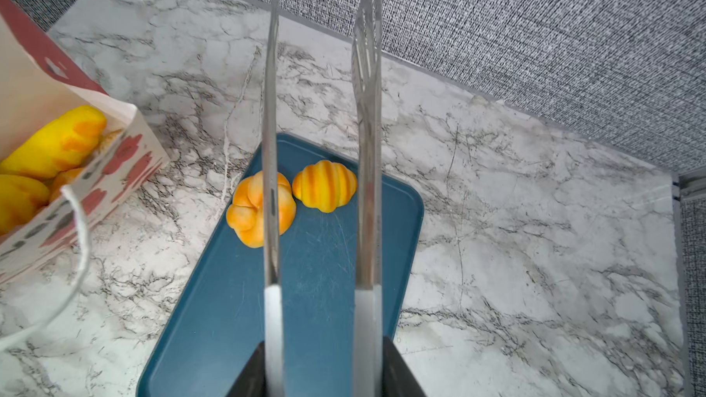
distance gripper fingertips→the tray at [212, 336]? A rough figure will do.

29 cm

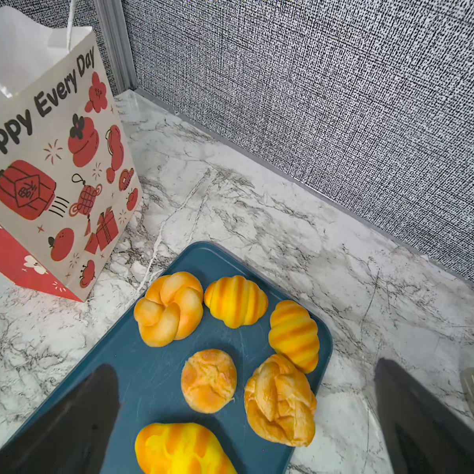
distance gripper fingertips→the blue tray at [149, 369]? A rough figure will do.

31 cm

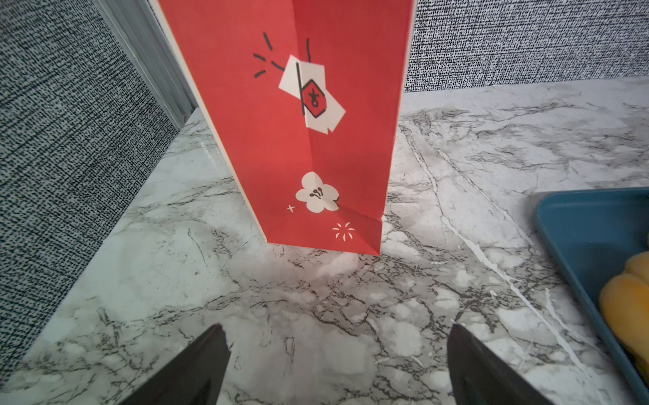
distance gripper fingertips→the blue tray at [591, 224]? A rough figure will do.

25 cm

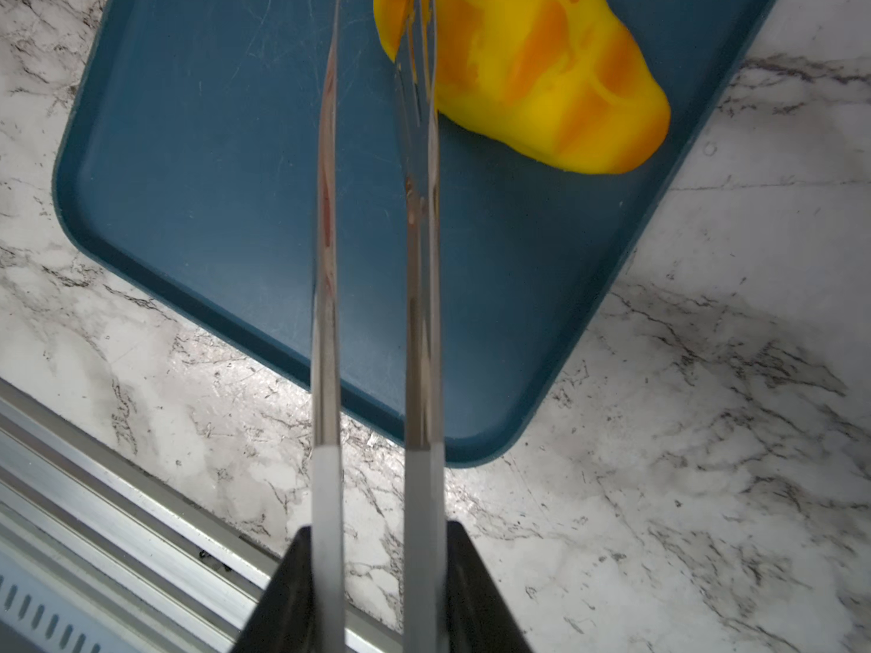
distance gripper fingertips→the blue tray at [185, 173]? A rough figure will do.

20 cm

